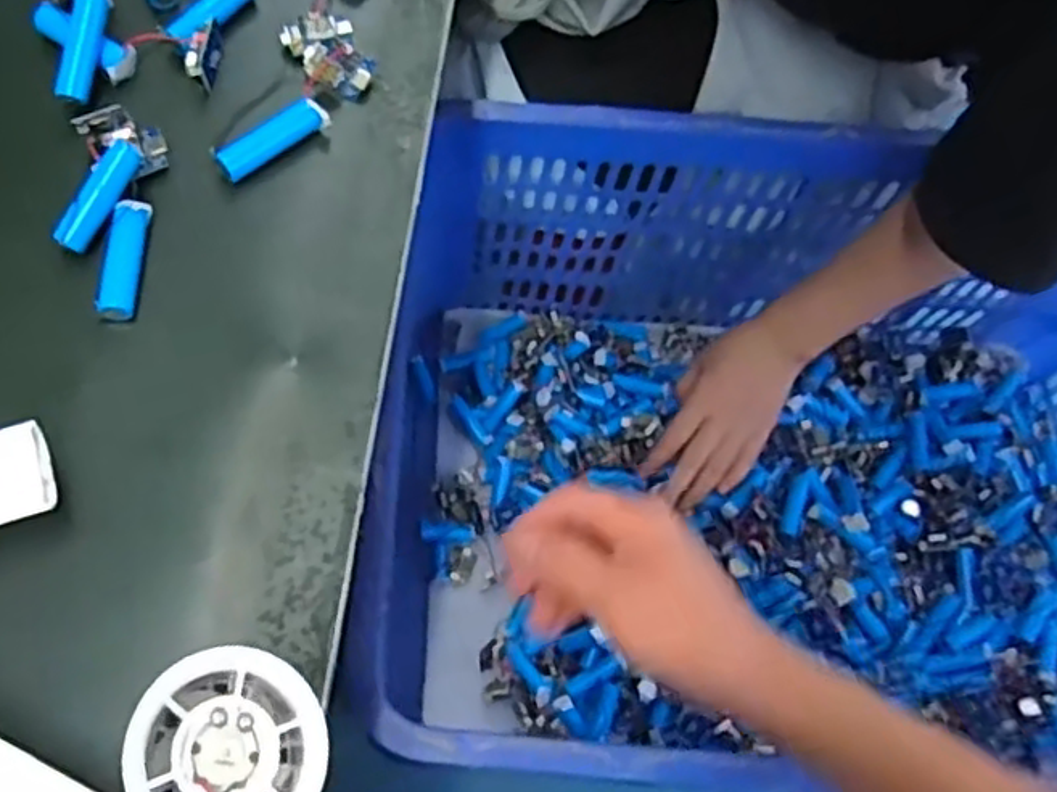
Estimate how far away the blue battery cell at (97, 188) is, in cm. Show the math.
Opposite edges: (134, 140), (63, 250)
Real size ≈ 5.6 cm
Apparent size = sqrt((134 - 63)^2 + (250 - 140)^2) = 131 px
Focal length ≈ 930 px
Depth = focal length * real size / apparent size = 930 * 5.6 / 131 = 39.8 cm
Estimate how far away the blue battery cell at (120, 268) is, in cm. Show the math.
Opposite edges: (133, 199), (112, 321)
Real size ≈ 5.2 cm
Apparent size = sqrt((133 - 112)^2 + (321 - 199)^2) = 124 px
Depth = focal length * real size / apparent size = 930 * 5.2 / 124 = 39.0 cm
